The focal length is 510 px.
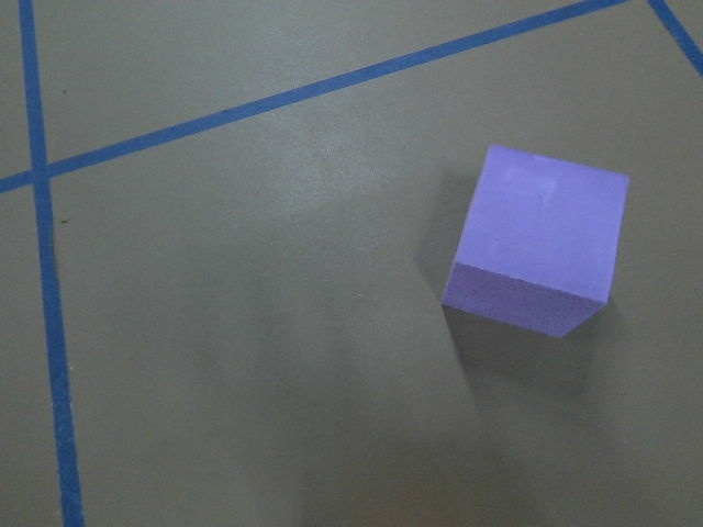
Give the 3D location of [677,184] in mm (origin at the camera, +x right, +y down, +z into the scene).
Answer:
(178, -42, 277)

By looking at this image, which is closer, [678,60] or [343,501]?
[343,501]

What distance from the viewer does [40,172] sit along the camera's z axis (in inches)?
12.07

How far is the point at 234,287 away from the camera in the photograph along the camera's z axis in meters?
0.273

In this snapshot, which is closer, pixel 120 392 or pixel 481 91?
pixel 120 392

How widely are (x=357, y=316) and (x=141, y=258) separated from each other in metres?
0.126

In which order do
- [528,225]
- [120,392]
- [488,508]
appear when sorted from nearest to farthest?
1. [528,225]
2. [488,508]
3. [120,392]

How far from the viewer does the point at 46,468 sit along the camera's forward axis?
0.246 meters

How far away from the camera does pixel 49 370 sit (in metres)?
0.263

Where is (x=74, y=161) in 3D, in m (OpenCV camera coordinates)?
(-0.169, -0.061, 0.308)

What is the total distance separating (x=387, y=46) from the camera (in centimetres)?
32.3

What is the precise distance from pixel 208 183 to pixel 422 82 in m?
0.143

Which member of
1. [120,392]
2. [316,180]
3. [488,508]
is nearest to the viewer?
[488,508]

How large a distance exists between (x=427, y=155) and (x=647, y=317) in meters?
0.143

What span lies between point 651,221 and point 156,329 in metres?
0.270

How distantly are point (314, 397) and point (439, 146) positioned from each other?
0.517 ft

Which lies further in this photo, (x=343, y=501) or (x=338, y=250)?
(x=338, y=250)

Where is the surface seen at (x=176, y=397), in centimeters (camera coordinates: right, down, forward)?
(-8.8, 6.8, 25.4)

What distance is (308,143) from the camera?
0.989 feet

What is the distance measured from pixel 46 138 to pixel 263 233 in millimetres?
157

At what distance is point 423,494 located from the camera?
0.759ft

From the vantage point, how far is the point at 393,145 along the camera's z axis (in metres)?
0.297

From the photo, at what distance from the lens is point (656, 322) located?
25.2 centimetres
